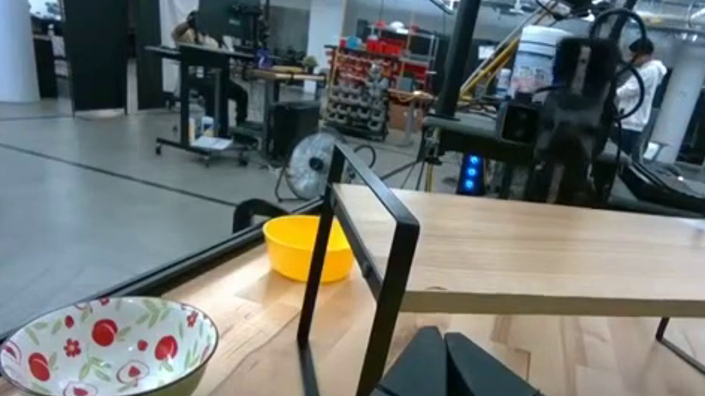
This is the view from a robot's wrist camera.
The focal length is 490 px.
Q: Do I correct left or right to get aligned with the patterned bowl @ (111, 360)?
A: Left, no doubt.
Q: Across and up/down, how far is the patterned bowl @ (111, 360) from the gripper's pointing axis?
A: Move the gripper 0.210 meters to the left and 0.115 meters down.
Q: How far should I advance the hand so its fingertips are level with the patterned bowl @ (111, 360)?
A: About 0.188 meters.
